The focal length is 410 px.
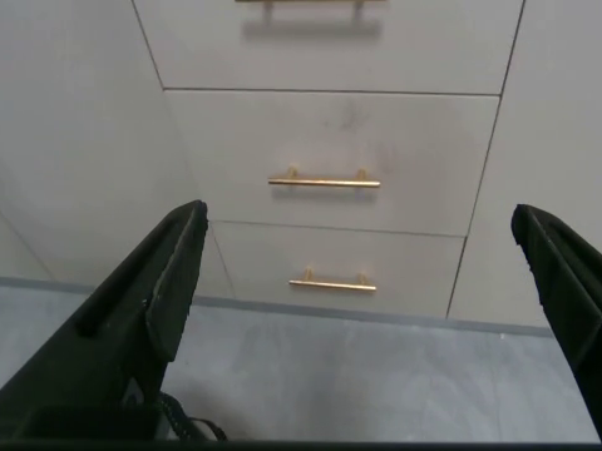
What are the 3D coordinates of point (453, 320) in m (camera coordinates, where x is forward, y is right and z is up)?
(0.720, 0.275, -0.171)

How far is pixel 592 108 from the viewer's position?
0.402 metres

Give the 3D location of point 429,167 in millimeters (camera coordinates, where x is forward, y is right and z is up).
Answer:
(495, 159, 72)

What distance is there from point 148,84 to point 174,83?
0.112ft

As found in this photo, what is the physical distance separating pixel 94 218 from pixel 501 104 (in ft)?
2.057

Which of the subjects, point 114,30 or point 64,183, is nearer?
point 114,30

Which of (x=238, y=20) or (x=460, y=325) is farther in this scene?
(x=460, y=325)

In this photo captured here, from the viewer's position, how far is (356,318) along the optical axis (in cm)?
79.5

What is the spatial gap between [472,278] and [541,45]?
366mm

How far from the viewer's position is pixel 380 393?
2.279 ft

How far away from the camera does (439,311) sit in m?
0.705

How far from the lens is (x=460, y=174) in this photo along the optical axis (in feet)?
1.620

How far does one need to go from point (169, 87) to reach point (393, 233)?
1.147 feet

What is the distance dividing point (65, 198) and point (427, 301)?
61.3 centimetres

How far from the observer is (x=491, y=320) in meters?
0.703

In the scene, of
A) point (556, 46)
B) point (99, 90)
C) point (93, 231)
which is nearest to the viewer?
point (556, 46)

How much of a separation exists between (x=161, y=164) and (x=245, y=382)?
409 millimetres

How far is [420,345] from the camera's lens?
74.7 centimetres

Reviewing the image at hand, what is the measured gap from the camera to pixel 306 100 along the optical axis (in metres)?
0.464

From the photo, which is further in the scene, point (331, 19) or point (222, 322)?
point (222, 322)

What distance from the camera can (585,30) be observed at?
35.4cm

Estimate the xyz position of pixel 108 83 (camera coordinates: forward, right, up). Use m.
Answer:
(0.505, -0.228, 0.169)

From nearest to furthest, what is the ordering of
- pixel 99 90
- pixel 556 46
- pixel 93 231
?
pixel 556 46 → pixel 99 90 → pixel 93 231
